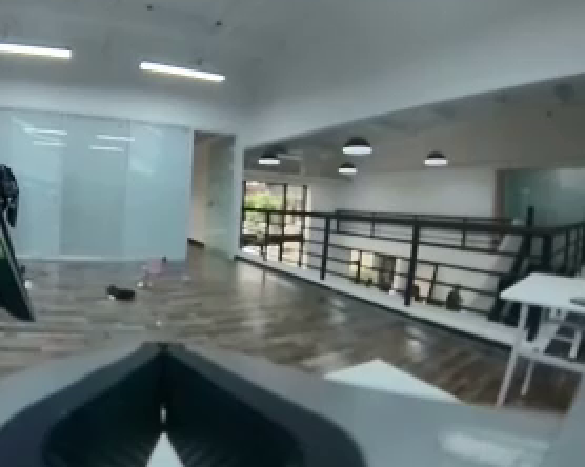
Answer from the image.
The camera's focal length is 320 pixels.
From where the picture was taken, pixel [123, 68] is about three hundred ninety-two centimetres away.
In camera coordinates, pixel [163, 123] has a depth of four hundred forty-three centimetres.
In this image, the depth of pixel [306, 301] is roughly three hundred fifty-seven centimetres.
